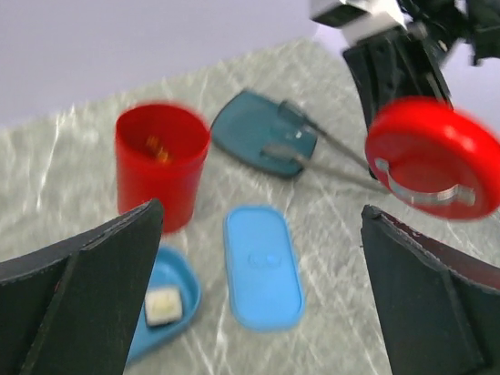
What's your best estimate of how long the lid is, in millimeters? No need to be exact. 185 millimetres
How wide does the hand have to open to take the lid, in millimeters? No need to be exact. 104 millimetres
